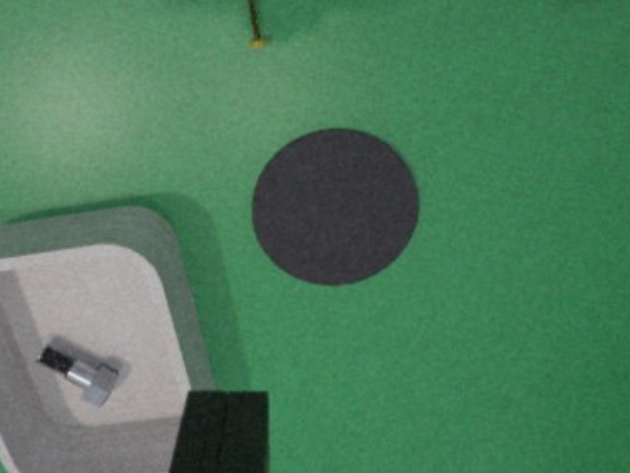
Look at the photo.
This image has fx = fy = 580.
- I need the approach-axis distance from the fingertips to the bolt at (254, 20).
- The bolt at (254, 20): 25.3 centimeters.
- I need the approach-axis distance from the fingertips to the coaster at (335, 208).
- The coaster at (335, 208): 25.5 centimeters.
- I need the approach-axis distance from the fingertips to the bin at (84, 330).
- The bin at (84, 330): 25.3 centimeters.
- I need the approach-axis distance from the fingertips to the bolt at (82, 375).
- The bolt at (82, 375): 23.5 centimeters.
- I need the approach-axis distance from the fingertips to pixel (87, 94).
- Pixel (87, 94): 25.8 centimeters.
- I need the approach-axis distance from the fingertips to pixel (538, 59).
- Pixel (538, 59): 26.1 centimeters.
